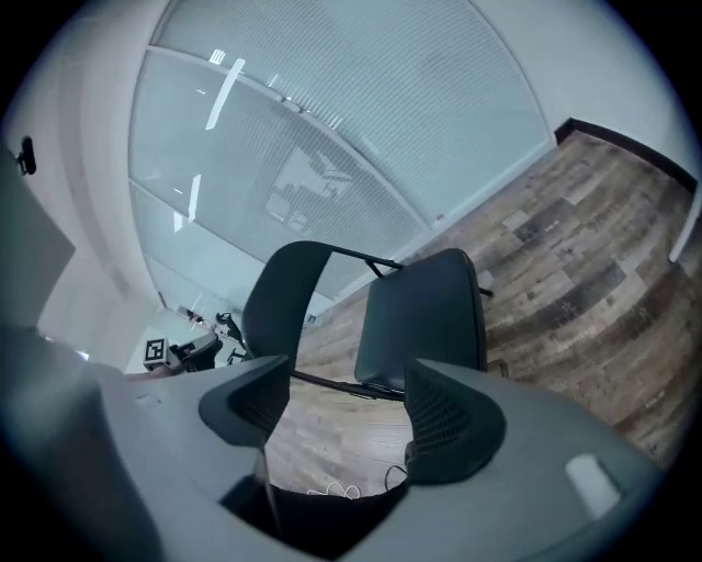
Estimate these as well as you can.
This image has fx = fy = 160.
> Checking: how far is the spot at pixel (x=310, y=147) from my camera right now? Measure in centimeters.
75.4
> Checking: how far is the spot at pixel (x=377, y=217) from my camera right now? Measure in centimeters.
106.0
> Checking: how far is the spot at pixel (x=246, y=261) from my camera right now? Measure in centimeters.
139.8
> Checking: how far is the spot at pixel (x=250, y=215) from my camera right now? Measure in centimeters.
106.2
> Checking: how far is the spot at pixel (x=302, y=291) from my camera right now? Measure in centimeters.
52.7
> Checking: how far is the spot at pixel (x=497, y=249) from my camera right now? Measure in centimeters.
68.8
